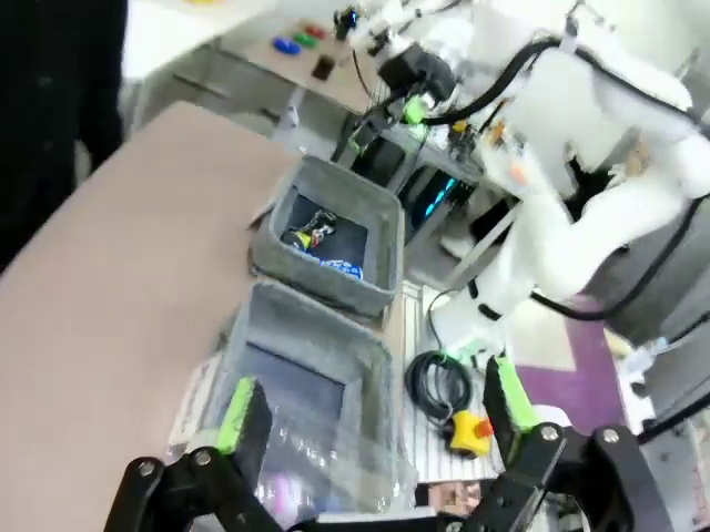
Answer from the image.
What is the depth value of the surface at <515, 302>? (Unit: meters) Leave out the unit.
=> 0.80
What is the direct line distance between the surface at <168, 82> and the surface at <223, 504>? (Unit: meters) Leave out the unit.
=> 2.94
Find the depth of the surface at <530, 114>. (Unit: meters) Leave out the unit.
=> 3.04
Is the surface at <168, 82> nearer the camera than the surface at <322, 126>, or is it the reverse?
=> surface at <322, 126>
